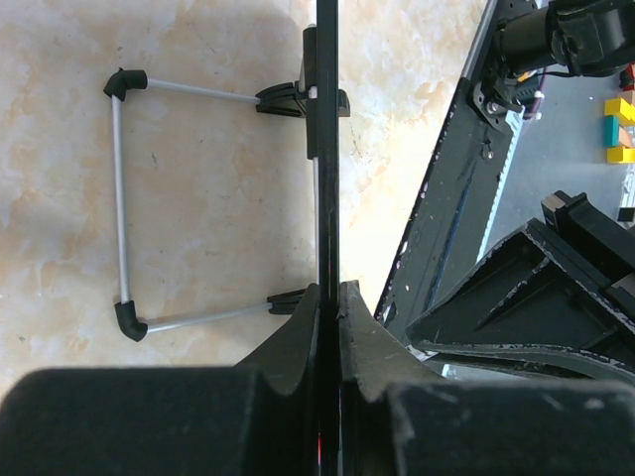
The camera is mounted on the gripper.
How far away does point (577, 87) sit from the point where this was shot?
64.9 cm
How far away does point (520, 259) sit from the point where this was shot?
20.6 cm
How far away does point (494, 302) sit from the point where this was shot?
20.5 cm
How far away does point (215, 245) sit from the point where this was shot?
29.4 cm
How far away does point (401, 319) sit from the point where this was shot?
41.5 cm
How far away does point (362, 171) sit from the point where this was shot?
37.8 cm
